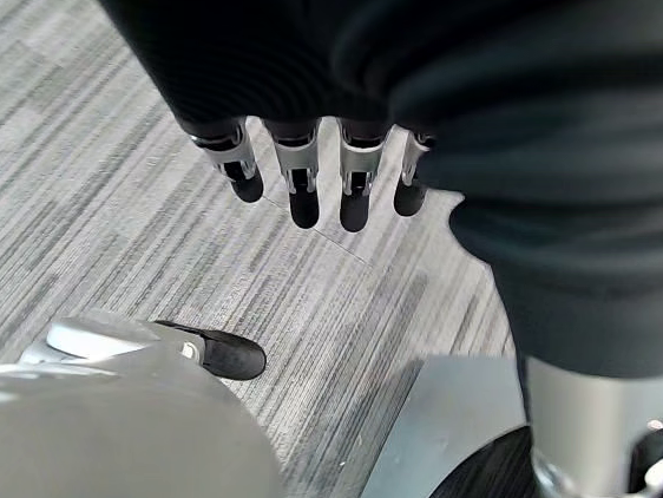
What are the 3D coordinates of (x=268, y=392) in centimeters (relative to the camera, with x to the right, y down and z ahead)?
(-9.4, 21.4, 54.6)

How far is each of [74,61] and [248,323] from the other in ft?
1.573

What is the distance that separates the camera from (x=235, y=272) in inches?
22.69

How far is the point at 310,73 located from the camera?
0.241ft

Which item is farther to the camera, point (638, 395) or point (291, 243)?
point (291, 243)

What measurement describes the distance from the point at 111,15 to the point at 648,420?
117mm

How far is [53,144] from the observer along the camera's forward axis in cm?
56.6

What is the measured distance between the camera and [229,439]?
0.199 metres

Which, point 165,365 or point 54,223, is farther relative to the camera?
point 54,223

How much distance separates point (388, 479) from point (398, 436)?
0.057 m

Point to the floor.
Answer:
[100, 200]

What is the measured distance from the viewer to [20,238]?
1.745 feet

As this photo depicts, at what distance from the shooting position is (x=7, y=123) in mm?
562

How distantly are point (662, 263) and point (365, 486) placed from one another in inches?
22.31

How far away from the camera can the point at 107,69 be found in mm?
603

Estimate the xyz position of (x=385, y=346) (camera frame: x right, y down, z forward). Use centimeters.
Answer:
(8.9, 16.2, 60.4)

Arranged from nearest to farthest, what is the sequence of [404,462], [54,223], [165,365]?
[165,365] < [404,462] < [54,223]

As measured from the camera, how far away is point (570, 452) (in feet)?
0.271
